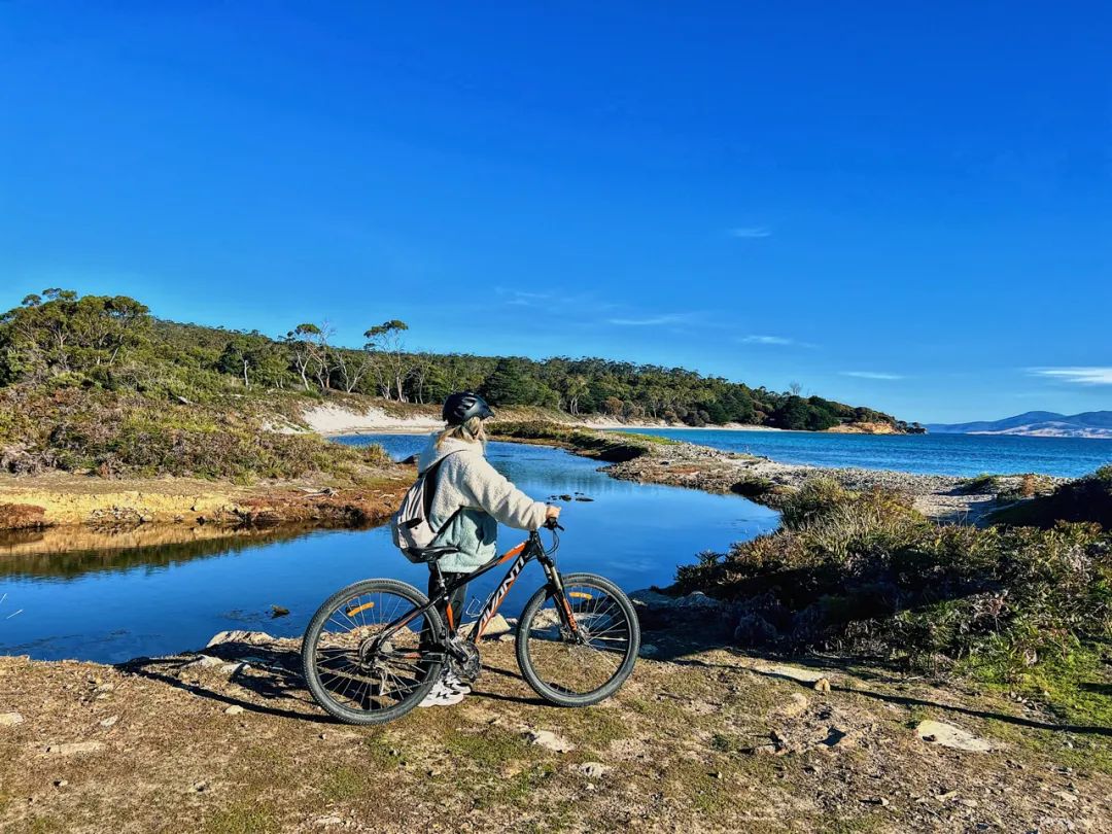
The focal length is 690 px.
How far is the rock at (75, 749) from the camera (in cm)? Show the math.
Opposite edges: (46, 751), (103, 745)
Physical span ≈ 32.5 cm
Span in the image = √((103 - 46)² + (751 - 745)²) = 57 px
Depth = focal length × physical span / span in the image = 690 × 32.5 / 57 = 393.4 cm
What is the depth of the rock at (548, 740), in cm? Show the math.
Opposite edges: (528, 733), (573, 749)
Physical span ≈ 30.0 cm
Span in the image = √((573 - 528)² + (749 - 733)²) = 48 px
Depth = focal length × physical span / span in the image = 690 × 30.0 / 48 = 431.2 cm
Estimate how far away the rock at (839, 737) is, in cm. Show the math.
Opposite edges: (821, 741), (857, 744)
Physical span ≈ 24.1 cm
Span in the image = √((857 - 821)² + (744 - 741)²) = 36 px
Depth = focal length × physical span / span in the image = 690 × 24.1 / 36 = 461.9 cm
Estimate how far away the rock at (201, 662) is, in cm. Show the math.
Opposite edges: (184, 665), (224, 664)
Physical span ≈ 32.4 cm
Span in the image = √((224 - 184)² + (665 - 664)²) = 40 px
Depth = focal length × physical span / span in the image = 690 × 32.4 / 40 = 558.9 cm
